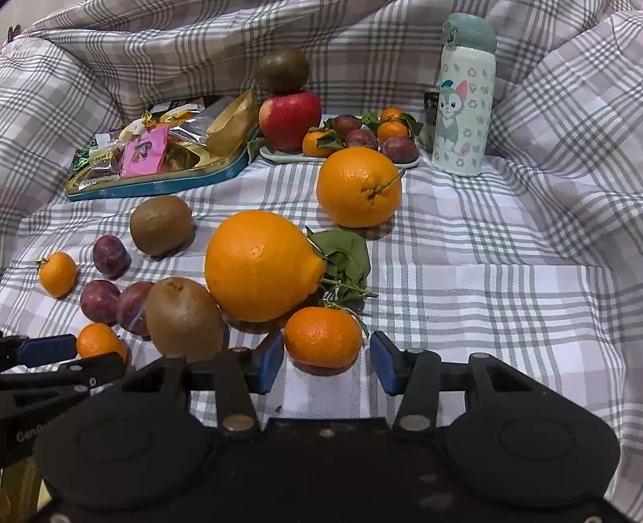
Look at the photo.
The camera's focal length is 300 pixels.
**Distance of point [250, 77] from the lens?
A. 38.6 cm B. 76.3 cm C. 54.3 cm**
A. 38.6 cm

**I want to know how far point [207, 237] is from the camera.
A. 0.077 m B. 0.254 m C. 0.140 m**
B. 0.254 m

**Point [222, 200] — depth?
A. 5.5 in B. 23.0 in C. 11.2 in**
C. 11.2 in

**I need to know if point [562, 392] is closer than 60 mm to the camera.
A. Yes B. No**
B. No

